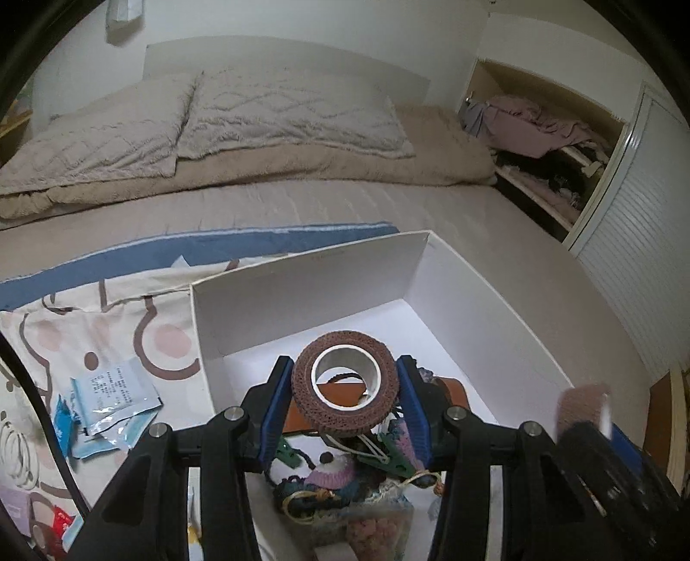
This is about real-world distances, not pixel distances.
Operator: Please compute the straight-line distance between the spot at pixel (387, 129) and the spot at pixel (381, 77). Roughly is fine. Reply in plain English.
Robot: The spot at pixel (387, 129) and the spot at pixel (381, 77) sit about 40 centimeters from each other.
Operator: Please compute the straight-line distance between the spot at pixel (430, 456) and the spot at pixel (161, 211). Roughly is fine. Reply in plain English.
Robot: The spot at pixel (430, 456) and the spot at pixel (161, 211) sit about 60 centimeters from each other.
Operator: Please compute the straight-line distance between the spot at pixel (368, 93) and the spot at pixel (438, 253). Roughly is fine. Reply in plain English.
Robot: The spot at pixel (368, 93) and the spot at pixel (438, 253) sit about 74 centimeters from each other.
